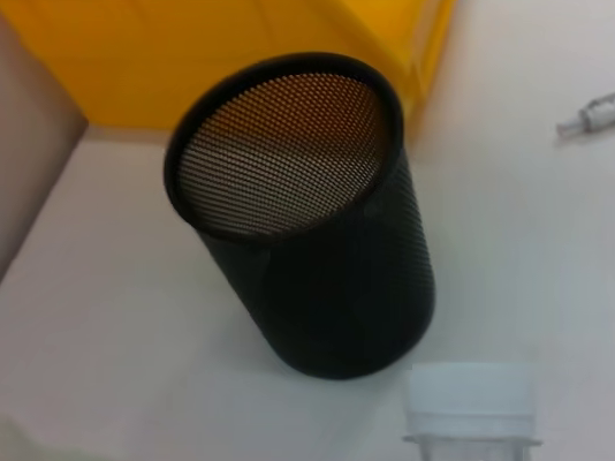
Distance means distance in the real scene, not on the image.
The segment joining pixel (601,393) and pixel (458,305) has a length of 63 mm.
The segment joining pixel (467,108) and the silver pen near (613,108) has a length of 67 mm.
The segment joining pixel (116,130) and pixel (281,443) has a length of 229 mm.
